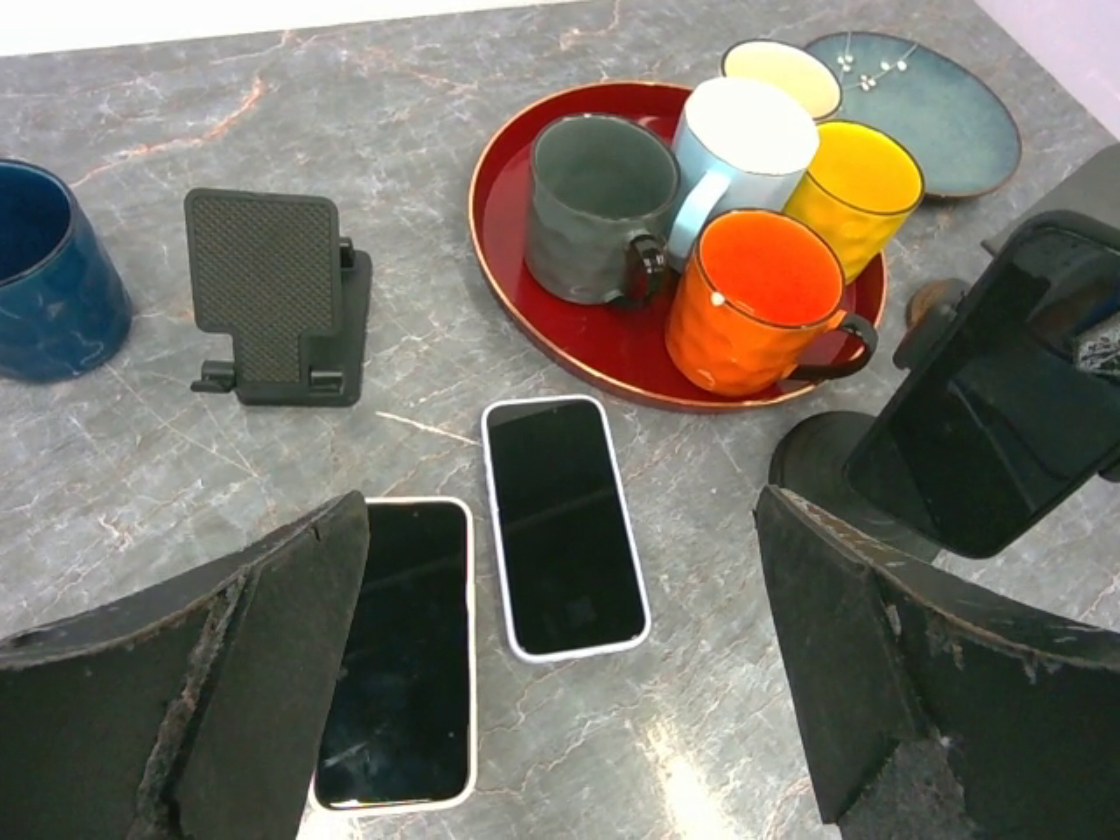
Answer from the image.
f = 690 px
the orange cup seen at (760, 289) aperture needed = 102mm.
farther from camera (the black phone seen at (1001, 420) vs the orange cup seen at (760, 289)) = The orange cup.
